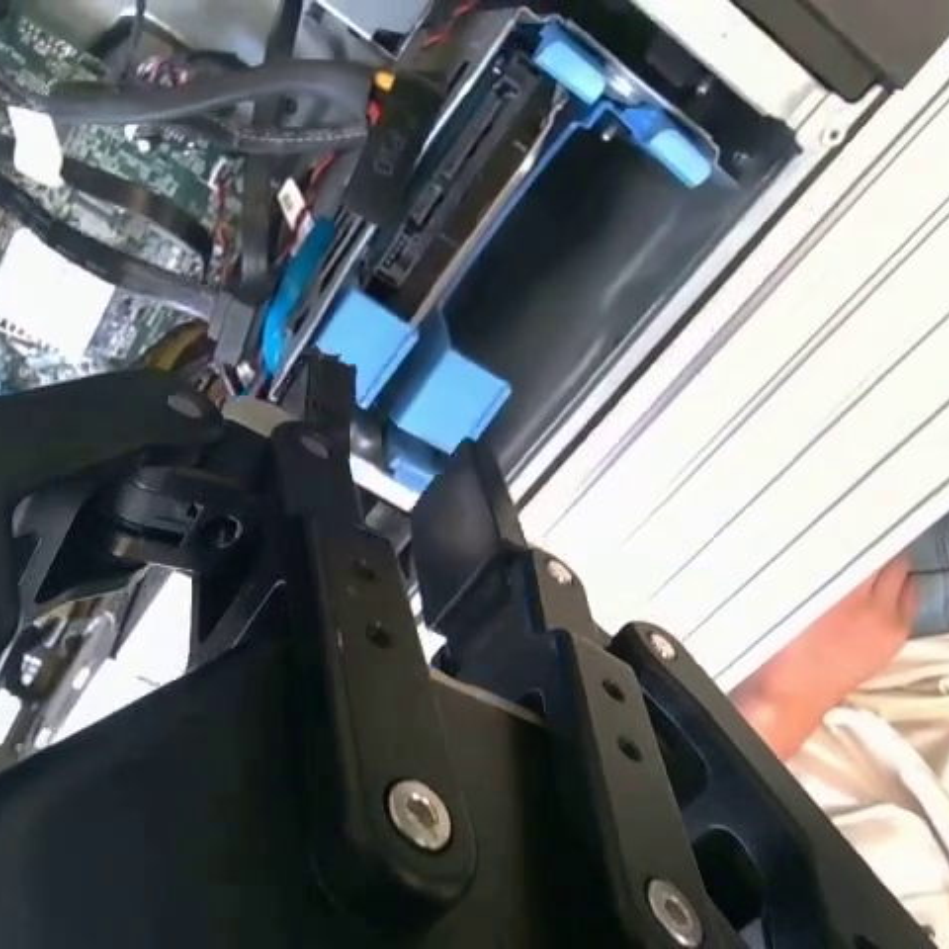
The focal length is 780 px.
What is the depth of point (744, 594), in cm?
44.8
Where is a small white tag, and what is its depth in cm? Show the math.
Position in the image: (38, 149)
Edges: (33, 111), (41, 183)
Size in pixels = sqrt((41 - 33)^2 + (183 - 111)^2) = 72 px
True size ≈ 1.8 cm
Distance = focal length * true size / size in pixels = 780 * 1.8 / 72 = 19.5 cm
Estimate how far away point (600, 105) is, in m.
0.198
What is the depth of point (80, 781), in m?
0.062
